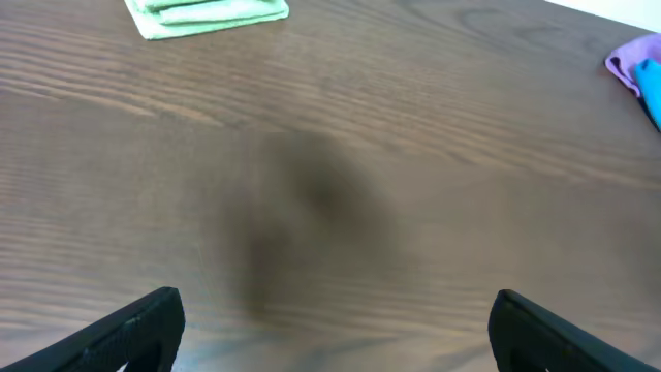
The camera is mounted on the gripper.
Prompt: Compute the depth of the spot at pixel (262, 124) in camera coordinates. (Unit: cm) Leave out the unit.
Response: 32.9

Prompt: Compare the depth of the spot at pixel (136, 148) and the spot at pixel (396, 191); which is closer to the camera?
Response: spot at pixel (136, 148)

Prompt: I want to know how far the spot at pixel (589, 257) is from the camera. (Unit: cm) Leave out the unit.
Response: 36.8

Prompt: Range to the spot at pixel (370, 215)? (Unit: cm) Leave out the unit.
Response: 31.9

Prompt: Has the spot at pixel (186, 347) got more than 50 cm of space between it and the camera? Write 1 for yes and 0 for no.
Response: 0

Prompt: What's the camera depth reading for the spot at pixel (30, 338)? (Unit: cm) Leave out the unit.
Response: 22.0

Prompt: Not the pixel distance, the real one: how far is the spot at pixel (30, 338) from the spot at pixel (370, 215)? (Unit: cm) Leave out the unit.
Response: 26.6

